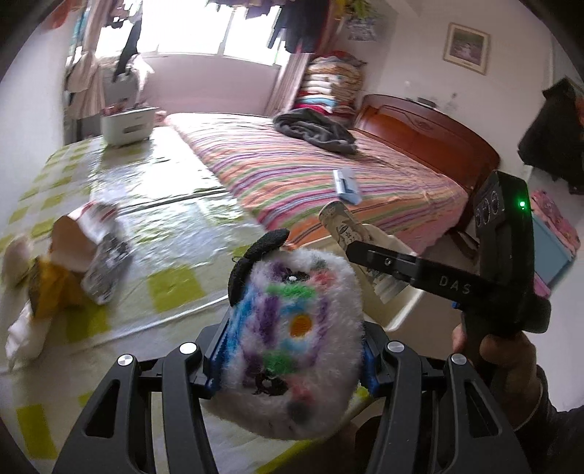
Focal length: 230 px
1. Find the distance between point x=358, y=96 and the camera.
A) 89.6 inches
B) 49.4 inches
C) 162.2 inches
A
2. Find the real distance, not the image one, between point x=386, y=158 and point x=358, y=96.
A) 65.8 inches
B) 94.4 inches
A
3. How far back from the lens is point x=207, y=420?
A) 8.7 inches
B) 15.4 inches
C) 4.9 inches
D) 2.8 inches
C
